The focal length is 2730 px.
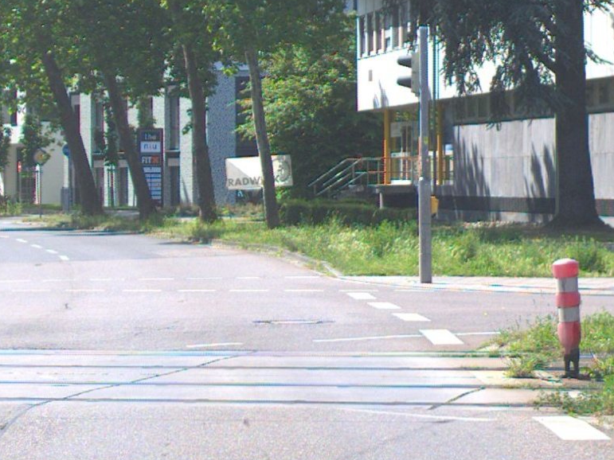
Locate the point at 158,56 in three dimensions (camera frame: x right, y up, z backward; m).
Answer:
(-4.21, 4.92, -77.52)

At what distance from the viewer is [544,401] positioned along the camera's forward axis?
1759cm

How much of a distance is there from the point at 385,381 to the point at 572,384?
1.43 meters

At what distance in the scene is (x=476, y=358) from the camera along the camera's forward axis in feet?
71.0

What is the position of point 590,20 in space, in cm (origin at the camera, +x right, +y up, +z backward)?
(614, 452, -5908)

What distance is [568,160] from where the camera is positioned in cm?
7540

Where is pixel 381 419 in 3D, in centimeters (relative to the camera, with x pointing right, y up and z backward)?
(44, -111, -1609)

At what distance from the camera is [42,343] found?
928 inches

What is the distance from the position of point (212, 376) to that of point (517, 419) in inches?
167

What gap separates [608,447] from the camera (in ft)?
46.6

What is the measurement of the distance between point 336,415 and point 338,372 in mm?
3988

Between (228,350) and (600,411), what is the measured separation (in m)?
7.28

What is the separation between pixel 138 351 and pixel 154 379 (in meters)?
3.29

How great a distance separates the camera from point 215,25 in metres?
65.8

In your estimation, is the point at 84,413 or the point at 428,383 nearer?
the point at 84,413

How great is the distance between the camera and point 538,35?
58.9 m

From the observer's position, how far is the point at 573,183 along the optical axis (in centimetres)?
7506

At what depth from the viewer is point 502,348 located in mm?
22781

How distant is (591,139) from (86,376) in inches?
1688
